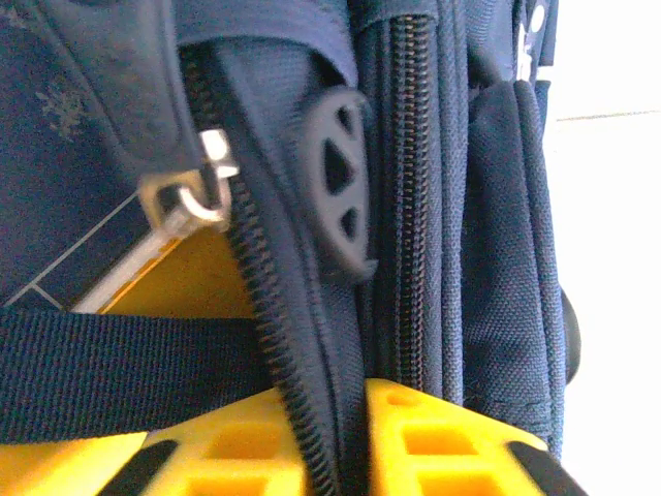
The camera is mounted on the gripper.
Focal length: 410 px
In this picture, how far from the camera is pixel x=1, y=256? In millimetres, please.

81 millimetres.

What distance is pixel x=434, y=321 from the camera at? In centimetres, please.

8.8 centimetres.

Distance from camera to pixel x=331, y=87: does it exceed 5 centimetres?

Yes.

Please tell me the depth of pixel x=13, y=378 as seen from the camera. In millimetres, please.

77 millimetres.

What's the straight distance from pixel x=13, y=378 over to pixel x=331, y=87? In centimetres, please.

8.0 centimetres.

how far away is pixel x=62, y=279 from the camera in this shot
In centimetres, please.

8.9 centimetres.

